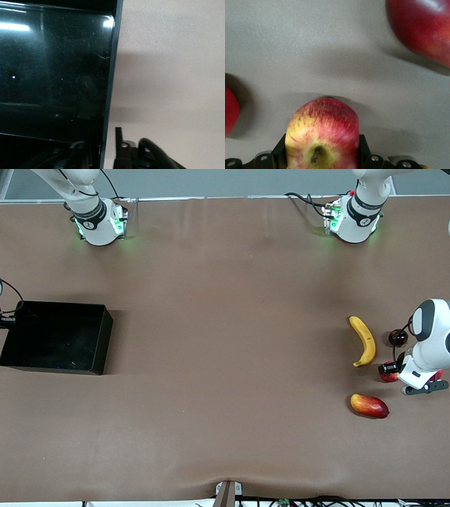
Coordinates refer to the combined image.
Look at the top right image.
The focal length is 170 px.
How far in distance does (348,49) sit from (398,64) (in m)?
0.05

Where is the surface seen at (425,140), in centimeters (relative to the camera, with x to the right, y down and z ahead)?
(9.8, 6.3, 18.7)

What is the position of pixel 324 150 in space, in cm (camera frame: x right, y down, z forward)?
(-1.0, 5.3, 13.2)

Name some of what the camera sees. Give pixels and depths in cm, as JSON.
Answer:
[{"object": "apple", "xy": [322, 130], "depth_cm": 13.0}]

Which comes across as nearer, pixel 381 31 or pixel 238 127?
pixel 381 31

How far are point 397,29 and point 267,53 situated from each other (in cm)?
13.0

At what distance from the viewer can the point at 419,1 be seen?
11.3cm

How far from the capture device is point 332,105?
155mm

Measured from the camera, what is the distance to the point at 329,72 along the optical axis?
0.18 meters

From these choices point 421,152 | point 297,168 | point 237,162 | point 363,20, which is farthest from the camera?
point 421,152

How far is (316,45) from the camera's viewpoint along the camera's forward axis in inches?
6.73

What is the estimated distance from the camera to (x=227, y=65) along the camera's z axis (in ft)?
0.59

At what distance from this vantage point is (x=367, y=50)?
0.17 meters

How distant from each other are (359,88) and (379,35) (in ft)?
0.19

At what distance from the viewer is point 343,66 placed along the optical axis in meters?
0.17

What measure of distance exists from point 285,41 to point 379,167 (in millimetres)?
142

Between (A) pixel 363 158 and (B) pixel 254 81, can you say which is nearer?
(A) pixel 363 158

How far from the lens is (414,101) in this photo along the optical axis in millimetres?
178
